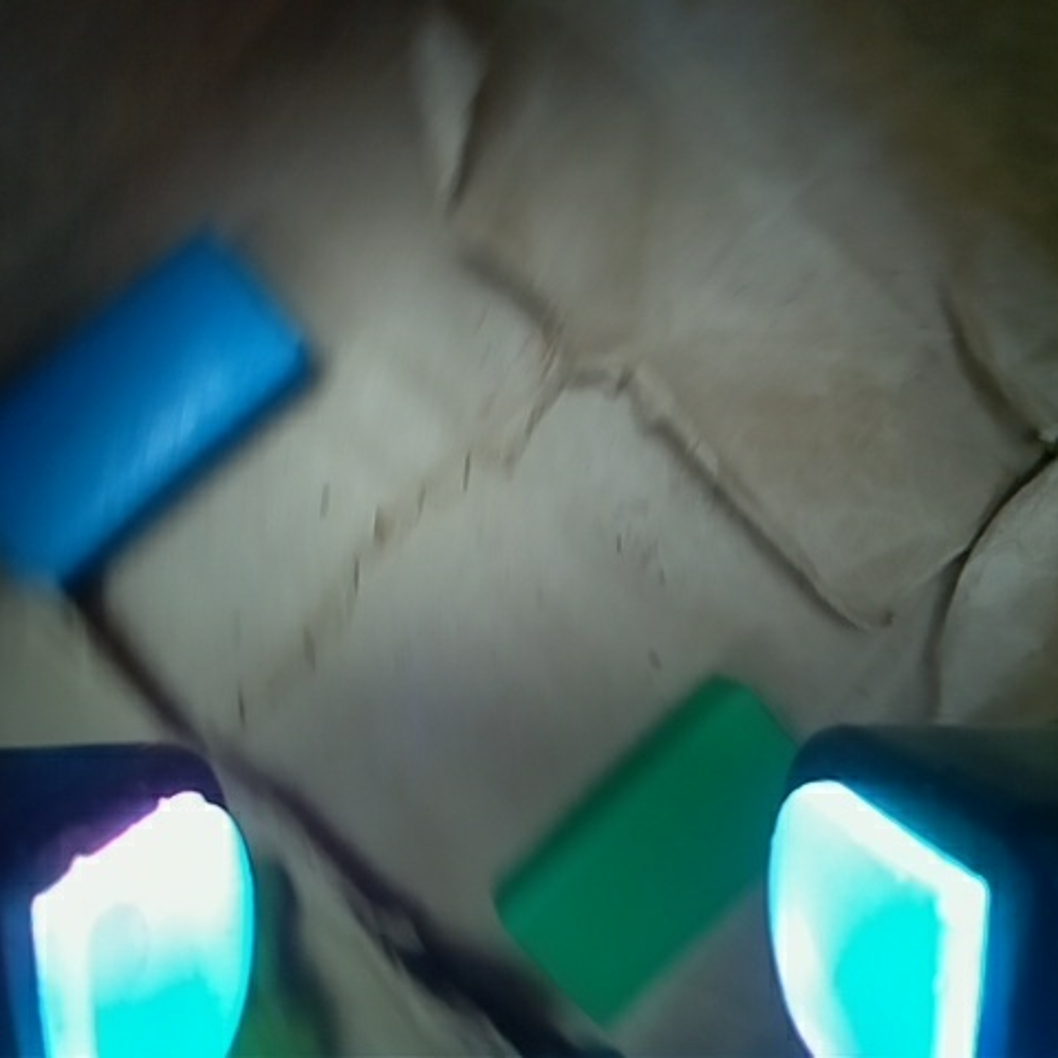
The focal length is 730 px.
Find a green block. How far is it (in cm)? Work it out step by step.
Location: (651, 871)
Edges: (541, 969), (782, 728)
Size in the image = √((782 − 541)² + (969 − 728)²) = 341 px
Physical size ≈ 6.4 cm
Depth = focal length × physical size ÷ size in the image = 730 × 6.4 ÷ 341 = 13.7 cm
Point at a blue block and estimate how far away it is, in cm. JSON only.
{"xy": [128, 406], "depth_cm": 12.8}
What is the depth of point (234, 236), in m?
0.144
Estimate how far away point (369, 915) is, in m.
0.134
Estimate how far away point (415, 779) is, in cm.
14.2
